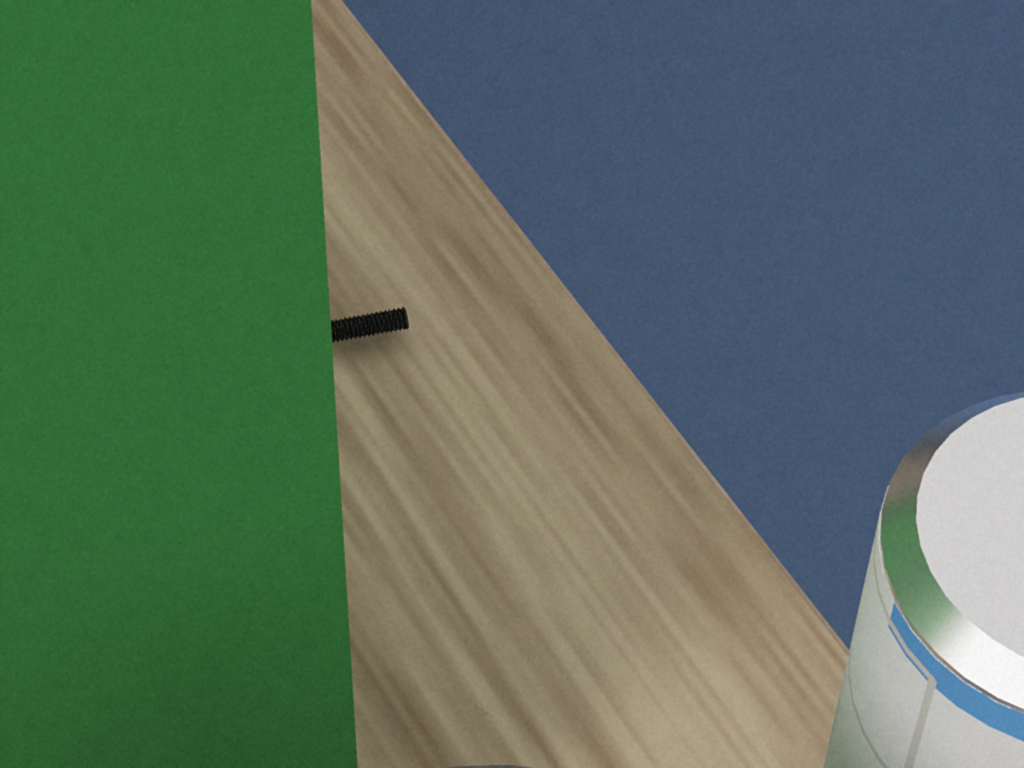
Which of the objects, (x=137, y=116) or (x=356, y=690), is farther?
(x=356, y=690)

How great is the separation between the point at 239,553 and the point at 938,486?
0.291 feet

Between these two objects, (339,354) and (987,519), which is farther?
(339,354)

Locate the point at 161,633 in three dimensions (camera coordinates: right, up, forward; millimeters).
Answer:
(-44, -31, 301)

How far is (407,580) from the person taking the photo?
0.458 meters

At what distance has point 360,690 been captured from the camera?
0.441 m

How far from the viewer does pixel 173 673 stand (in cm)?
30.9

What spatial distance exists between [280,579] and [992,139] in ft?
4.298

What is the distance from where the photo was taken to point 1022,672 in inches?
11.34

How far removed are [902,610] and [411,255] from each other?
0.764 feet

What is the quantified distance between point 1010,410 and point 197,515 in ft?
0.349

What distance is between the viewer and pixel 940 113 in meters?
1.572

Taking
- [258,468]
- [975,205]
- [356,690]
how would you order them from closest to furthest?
[258,468], [356,690], [975,205]

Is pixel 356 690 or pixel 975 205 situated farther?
pixel 975 205

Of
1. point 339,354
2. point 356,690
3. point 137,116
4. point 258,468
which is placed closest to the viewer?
point 137,116

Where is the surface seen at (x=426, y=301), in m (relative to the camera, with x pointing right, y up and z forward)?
(-0.018, 0.017, 0.504)

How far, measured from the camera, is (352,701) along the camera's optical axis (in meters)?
0.336

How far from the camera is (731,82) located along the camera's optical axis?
158.8 centimetres

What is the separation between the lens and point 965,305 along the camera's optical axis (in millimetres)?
1463

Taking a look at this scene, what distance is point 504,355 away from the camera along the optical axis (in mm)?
495

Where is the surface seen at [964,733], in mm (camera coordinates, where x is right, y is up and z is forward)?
(56, -43, 298)

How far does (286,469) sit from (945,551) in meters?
0.082

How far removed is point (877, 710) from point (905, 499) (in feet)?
0.098
